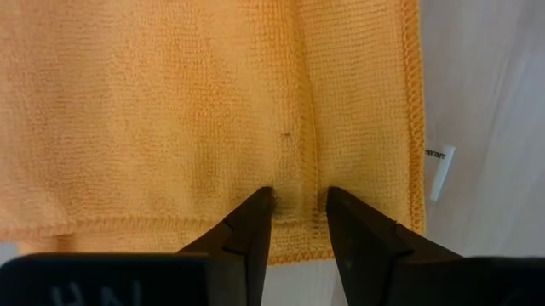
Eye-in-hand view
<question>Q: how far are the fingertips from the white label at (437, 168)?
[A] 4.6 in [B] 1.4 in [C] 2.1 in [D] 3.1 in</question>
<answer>[C] 2.1 in</answer>
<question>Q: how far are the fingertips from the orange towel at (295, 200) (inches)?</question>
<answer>0.2 in</answer>
